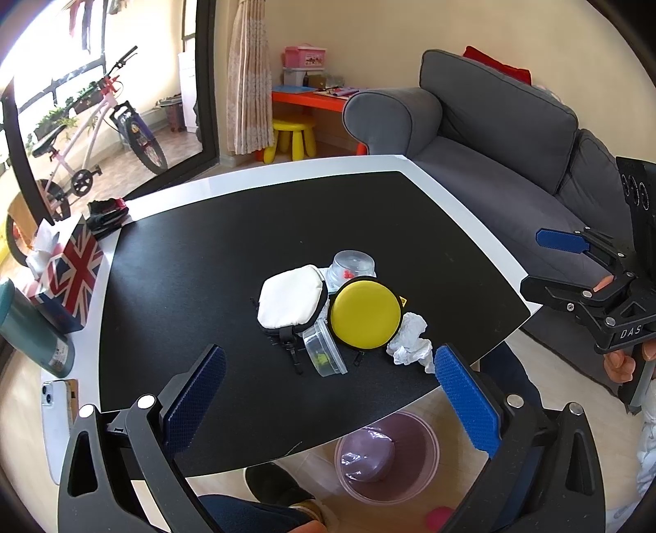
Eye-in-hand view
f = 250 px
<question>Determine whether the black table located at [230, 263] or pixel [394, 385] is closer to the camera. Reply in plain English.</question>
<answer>Pixel [394, 385] is closer.</answer>
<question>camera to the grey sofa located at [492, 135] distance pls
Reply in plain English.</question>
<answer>Roughly 0.803 meters.</answer>
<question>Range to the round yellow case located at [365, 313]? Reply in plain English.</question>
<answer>I'd estimate 0.252 meters.</answer>
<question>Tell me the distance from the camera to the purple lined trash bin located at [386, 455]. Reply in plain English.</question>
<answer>Roughly 0.526 meters from the viewpoint.</answer>
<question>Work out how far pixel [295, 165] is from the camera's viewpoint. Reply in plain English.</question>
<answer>0.532 meters or so.</answer>
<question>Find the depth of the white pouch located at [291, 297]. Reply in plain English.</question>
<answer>Looks like 0.264 meters.</answer>
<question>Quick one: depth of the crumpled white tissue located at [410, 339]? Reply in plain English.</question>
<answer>0.253 meters, roughly.</answer>
